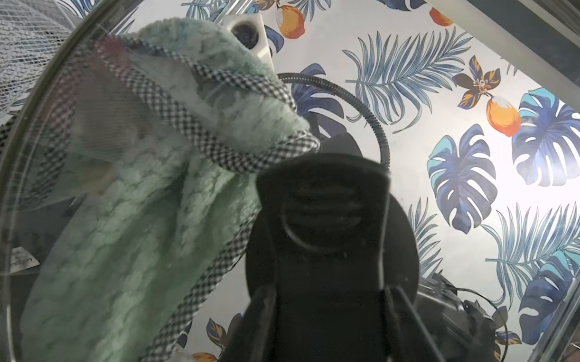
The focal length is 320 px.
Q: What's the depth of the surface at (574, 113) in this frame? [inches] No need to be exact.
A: 26 in
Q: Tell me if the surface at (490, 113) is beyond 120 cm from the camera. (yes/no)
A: no
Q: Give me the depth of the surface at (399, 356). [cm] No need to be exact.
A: 8 cm
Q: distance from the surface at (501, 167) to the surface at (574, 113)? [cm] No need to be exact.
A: 22 cm
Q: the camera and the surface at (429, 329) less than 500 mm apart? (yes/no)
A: yes
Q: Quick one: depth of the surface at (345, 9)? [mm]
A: 747 mm
